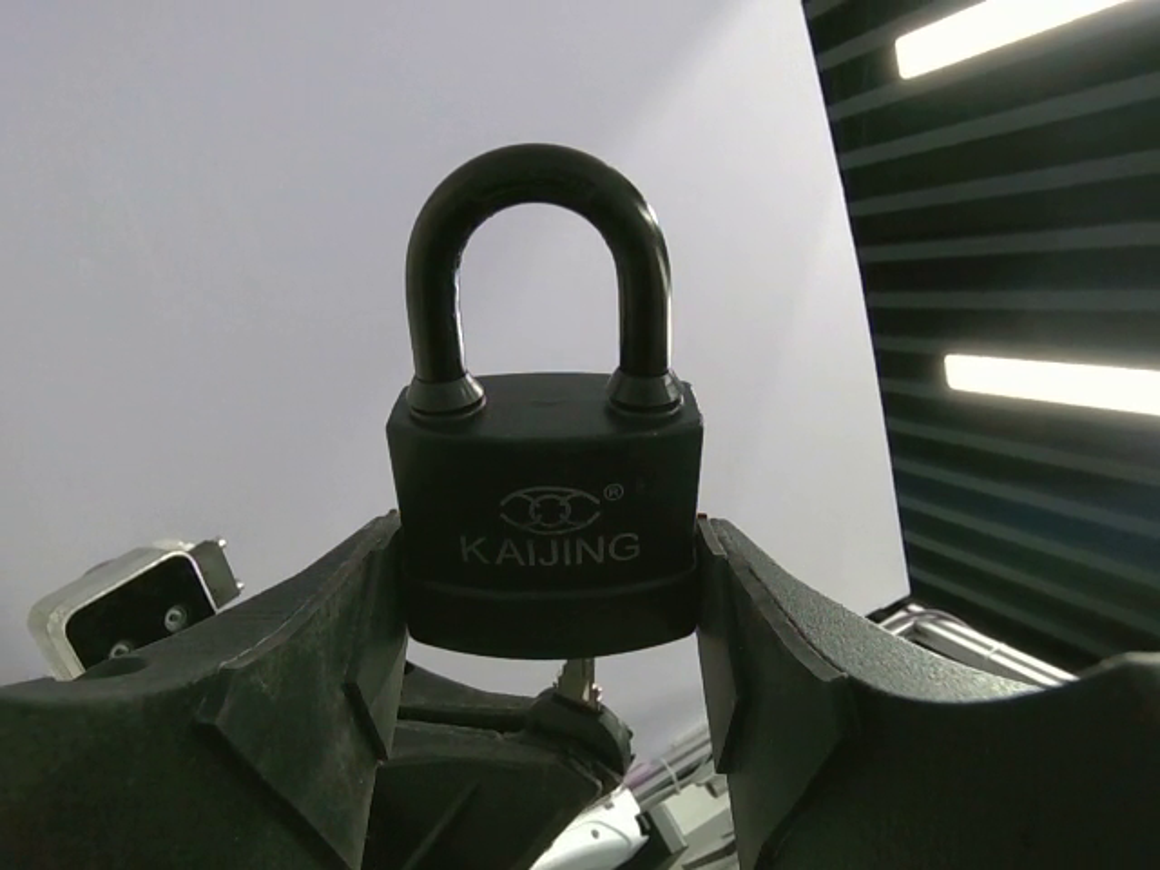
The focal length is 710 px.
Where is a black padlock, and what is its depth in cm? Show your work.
Location: (546, 488)
Endpoints: (544, 145), (544, 657)
Apparent size = 657 − 145 = 512 px
Actual size ≈ 8.6 cm
Distance from the camera = focal length × actual size ÷ apparent size = 710 × 8.6 ÷ 512 = 11.9 cm
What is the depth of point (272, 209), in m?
0.62
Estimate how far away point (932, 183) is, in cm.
197.9
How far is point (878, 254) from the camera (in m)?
2.27
